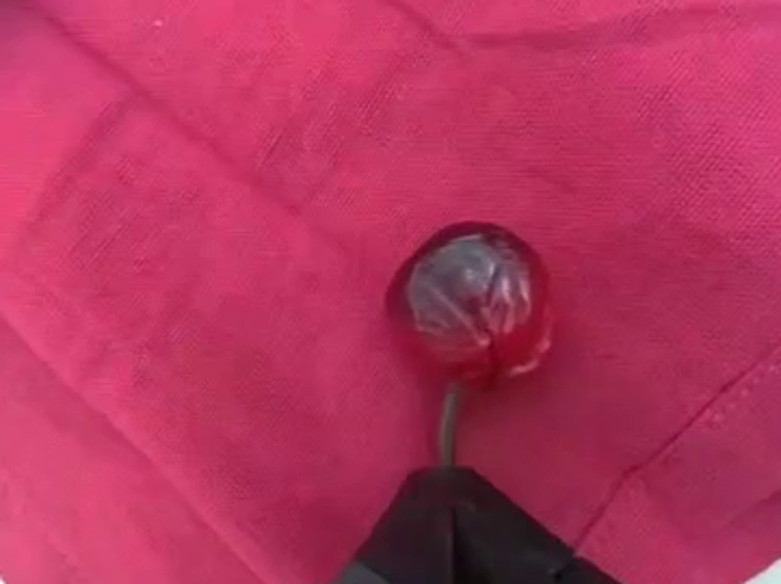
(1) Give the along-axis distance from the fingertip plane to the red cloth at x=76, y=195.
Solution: 0.5 inches
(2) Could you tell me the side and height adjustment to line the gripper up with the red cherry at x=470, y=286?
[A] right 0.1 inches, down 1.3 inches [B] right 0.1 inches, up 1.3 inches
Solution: B
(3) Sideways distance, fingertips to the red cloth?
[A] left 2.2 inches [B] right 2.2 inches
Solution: A
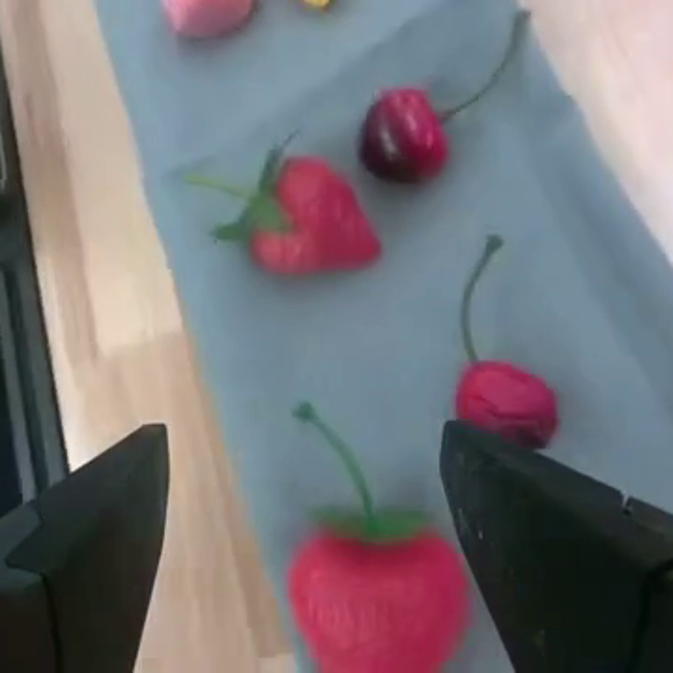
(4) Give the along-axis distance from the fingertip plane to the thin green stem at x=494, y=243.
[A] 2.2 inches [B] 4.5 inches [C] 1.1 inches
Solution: A
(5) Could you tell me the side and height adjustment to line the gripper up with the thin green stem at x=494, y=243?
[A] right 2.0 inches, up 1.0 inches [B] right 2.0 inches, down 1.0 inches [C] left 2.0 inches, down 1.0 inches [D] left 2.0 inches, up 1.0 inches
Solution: A
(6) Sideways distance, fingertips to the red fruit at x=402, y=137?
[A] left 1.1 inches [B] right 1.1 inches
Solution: B
